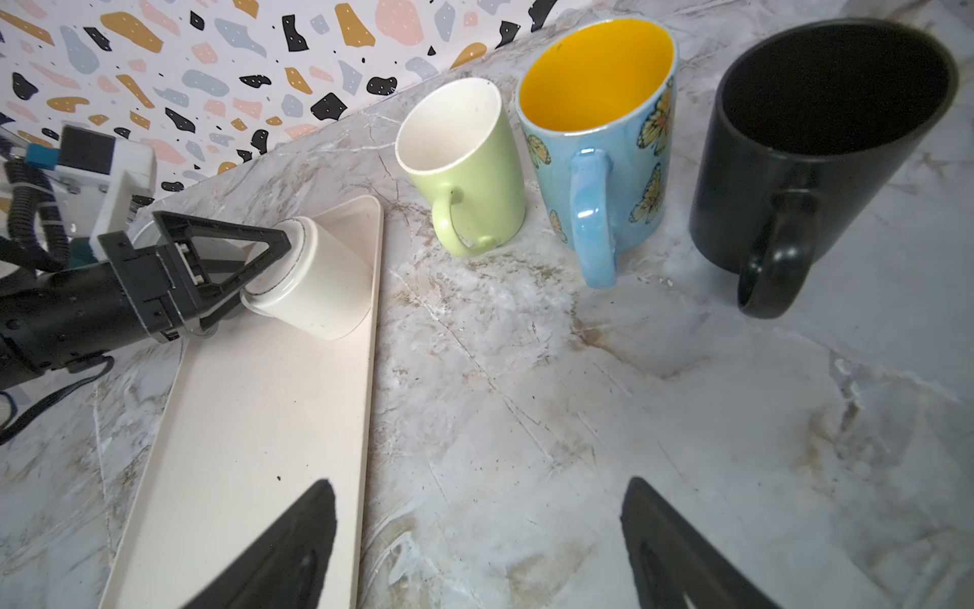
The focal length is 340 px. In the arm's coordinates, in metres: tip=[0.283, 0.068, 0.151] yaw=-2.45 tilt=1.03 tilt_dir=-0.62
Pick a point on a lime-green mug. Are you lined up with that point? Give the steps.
Lime-green mug: pixel (462, 168)
Where the gripper would land if it went straight down: (569, 504)
Offset right in the image ~ -0.029 m
Offset up in the image ~ 0.173 m
Image right, in the arm's axes = (cos(yaw), sin(yaw)) = (cos(-2.45), sin(-2.45)) = (-0.770, -0.638)
Image up, in the arm's axes = (-sin(yaw), cos(yaw)) = (0.638, -0.770)
Move = offset right * image right + offset up * image up = -0.029 * (-0.770, -0.638) + 0.173 * (0.638, -0.770) = (0.133, -0.115) m
Target = tip + move = (0.283, 0.068) + (0.133, -0.115) = (0.416, -0.047) m
Length of the move = sqrt(0.133**2 + (-0.115)**2) = 0.176 m
Lined up (within 0.02 m)? 0.176 >= 0.02, so no
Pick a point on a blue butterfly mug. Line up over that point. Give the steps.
Blue butterfly mug: pixel (599, 138)
Where the gripper would land if it went straight down: (569, 504)
Offset right in the image ~ 0.051 m
Offset up in the image ~ 0.146 m
Image right, in the arm's axes = (cos(yaw), sin(yaw)) = (cos(-2.45), sin(-2.45)) = (-0.770, -0.638)
Image up, in the arm's axes = (-sin(yaw), cos(yaw)) = (0.638, -0.770)
Move = offset right * image right + offset up * image up = 0.051 * (-0.770, -0.638) + 0.146 * (0.638, -0.770) = (0.054, -0.145) m
Target = tip + move = (0.283, 0.068) + (0.054, -0.145) = (0.337, -0.077) m
Length of the move = sqrt(0.054**2 + (-0.145)**2) = 0.155 m
Lined up to begin with (within 0.02 m)? 0.155 >= 0.02, so no
